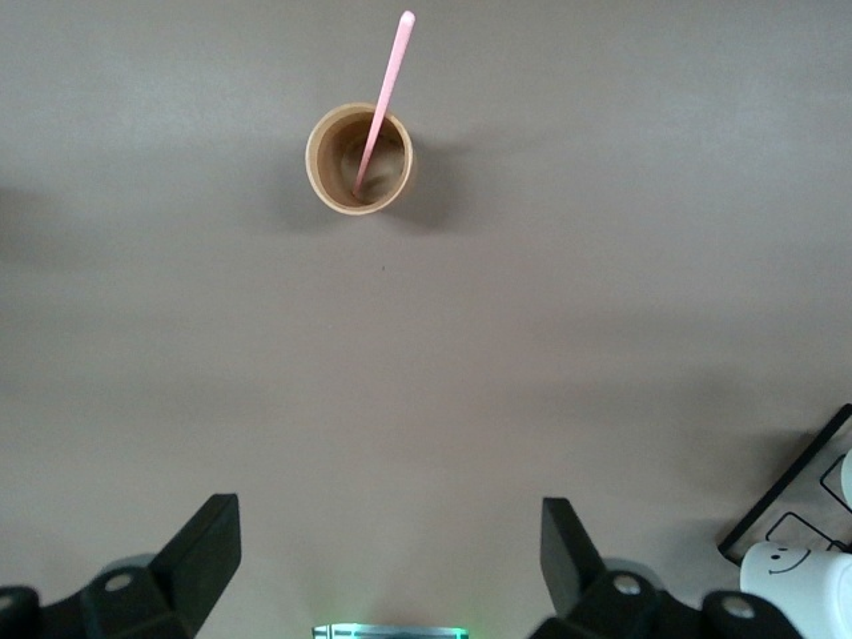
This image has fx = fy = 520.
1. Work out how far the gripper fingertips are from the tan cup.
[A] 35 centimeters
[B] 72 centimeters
A
